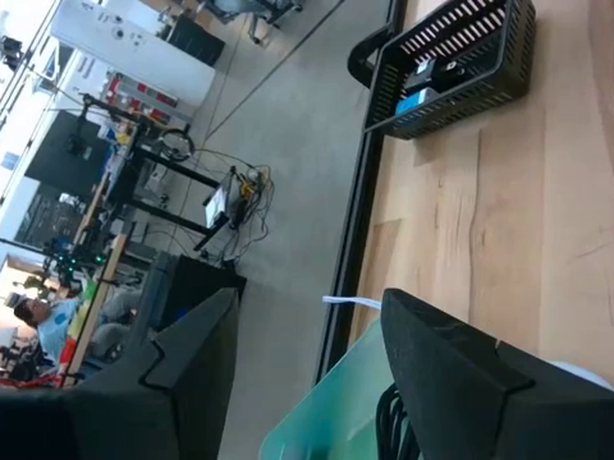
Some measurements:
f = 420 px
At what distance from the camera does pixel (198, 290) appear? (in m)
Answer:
2.604 m
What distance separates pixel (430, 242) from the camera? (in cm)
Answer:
37.8 cm
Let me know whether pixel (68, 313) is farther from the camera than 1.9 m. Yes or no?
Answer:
Yes
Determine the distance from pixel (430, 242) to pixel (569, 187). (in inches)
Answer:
4.6 in
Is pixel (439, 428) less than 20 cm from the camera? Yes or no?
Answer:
Yes
